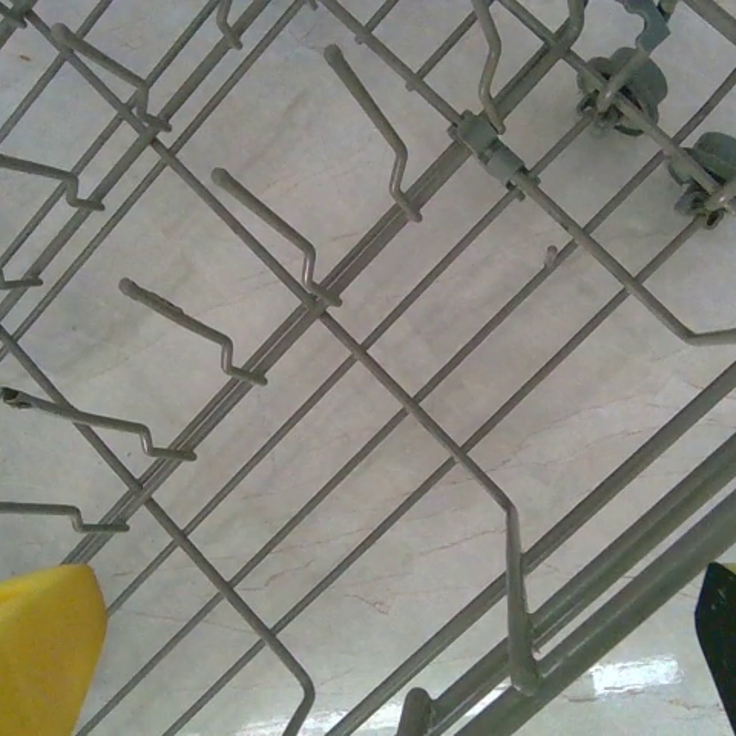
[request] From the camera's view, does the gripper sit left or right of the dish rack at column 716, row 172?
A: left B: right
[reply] A
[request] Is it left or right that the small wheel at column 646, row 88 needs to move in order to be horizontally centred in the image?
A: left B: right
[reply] A
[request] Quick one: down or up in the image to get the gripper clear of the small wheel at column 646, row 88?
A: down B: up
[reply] A
